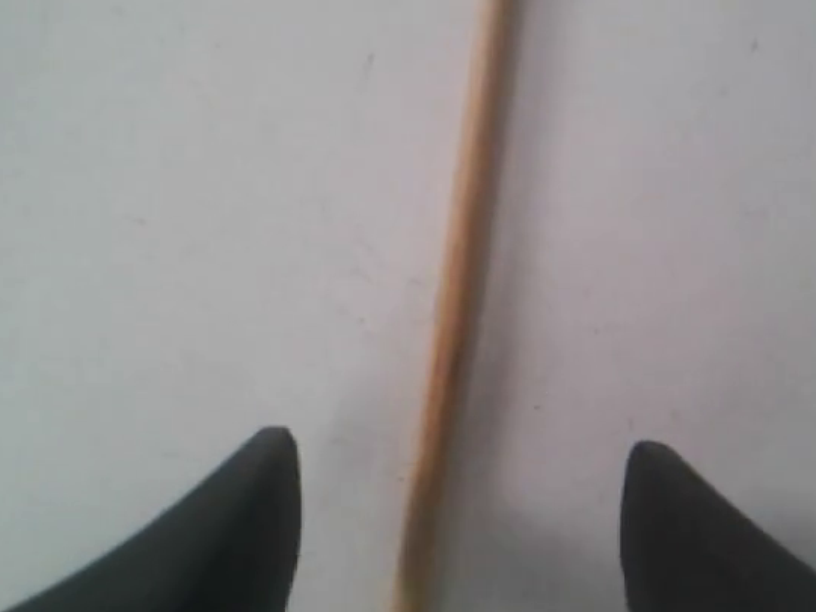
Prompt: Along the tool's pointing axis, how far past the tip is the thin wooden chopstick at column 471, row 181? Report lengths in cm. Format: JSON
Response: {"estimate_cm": 5}

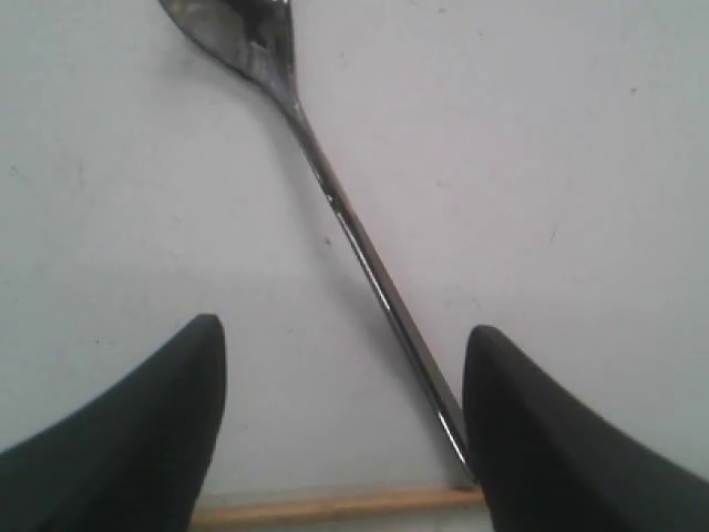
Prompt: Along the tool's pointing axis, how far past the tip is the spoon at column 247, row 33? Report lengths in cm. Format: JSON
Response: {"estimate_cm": 5}

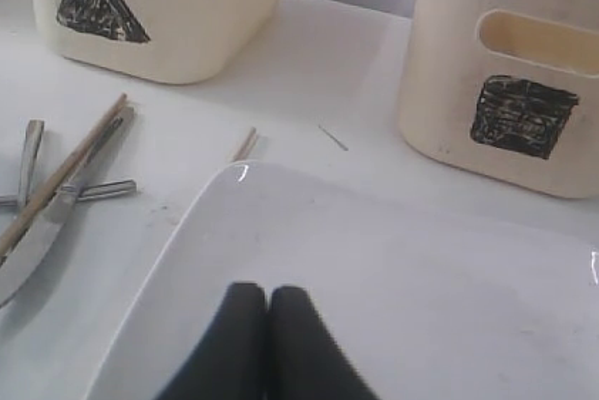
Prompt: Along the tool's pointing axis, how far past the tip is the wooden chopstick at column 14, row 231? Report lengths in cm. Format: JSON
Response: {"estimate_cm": 23}

